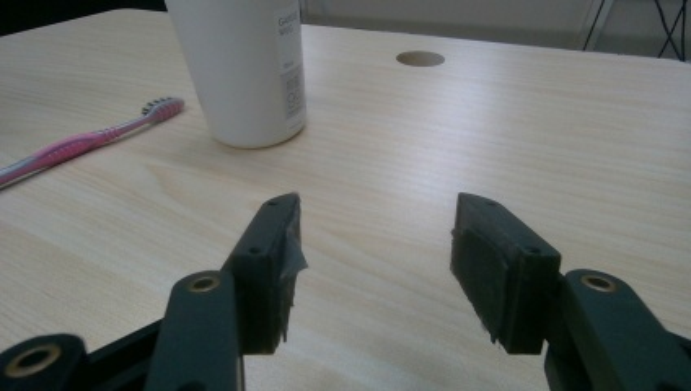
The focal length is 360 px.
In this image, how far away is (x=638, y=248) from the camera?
0.159 meters

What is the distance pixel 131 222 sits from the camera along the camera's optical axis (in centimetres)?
18.4

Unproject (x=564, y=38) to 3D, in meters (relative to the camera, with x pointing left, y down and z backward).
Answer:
(-0.796, -0.570, -1.273)

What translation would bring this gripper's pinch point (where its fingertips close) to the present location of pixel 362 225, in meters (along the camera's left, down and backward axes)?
(0.000, 0.008, -0.064)

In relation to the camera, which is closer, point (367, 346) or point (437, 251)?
point (367, 346)

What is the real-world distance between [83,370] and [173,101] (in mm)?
258

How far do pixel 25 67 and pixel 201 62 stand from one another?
12.53 inches

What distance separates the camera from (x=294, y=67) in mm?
215

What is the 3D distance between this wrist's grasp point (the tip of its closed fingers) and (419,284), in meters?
0.053

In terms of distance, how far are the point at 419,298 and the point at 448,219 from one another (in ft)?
0.166

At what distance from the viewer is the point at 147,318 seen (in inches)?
5.51

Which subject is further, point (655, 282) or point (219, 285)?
point (655, 282)

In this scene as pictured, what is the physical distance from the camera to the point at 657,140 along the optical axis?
0.227m

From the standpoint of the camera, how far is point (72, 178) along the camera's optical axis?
0.215 m

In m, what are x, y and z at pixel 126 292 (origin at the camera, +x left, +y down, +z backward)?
(0.093, 0.041, -0.150)

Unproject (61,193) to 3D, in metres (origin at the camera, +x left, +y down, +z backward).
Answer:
(0.165, -0.001, -0.204)

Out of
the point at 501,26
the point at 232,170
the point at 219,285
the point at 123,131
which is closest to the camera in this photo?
the point at 219,285

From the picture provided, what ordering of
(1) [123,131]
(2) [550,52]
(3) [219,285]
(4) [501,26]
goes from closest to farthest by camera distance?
1. (3) [219,285]
2. (1) [123,131]
3. (2) [550,52]
4. (4) [501,26]

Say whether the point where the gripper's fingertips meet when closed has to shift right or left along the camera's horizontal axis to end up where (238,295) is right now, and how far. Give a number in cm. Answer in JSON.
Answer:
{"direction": "left", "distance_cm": 3.0}

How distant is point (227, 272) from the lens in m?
0.068

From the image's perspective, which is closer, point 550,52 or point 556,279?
point 556,279

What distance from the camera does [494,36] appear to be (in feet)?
4.470

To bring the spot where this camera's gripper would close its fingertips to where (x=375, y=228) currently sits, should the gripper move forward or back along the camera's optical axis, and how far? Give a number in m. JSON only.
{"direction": "forward", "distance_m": 0.062}

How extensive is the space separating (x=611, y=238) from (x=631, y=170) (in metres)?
0.067

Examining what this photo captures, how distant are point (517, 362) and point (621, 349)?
0.268 feet

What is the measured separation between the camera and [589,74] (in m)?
0.316

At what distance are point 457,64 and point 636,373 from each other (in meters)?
0.341
